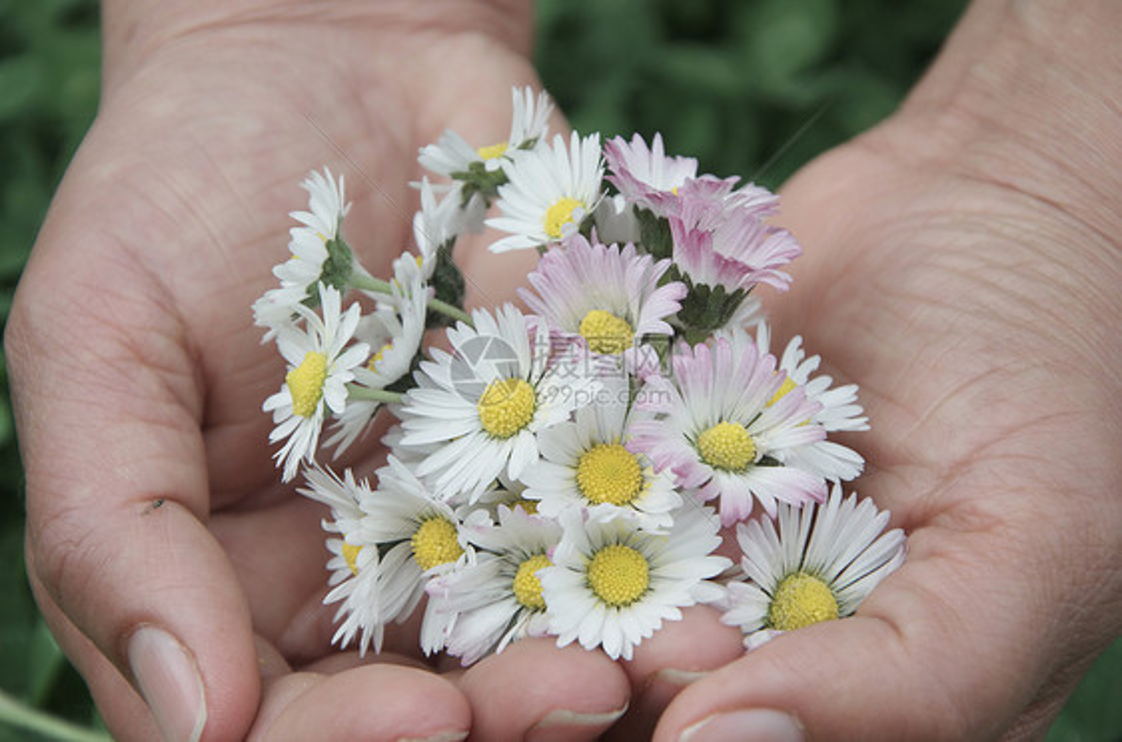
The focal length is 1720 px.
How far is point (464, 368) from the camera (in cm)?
22.5
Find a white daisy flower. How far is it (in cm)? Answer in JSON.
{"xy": [490, 401], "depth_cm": 22.2}
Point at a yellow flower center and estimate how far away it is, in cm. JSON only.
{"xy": [801, 603], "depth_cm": 22.0}
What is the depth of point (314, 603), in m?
0.252
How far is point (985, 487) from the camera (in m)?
0.219
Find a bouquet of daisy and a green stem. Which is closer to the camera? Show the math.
Bouquet of daisy: at (565, 407), depth ≈ 21.5 cm
Green stem: at (388, 292), depth ≈ 23.7 cm
Comparison: 21.5 < 23.7
Answer: bouquet of daisy
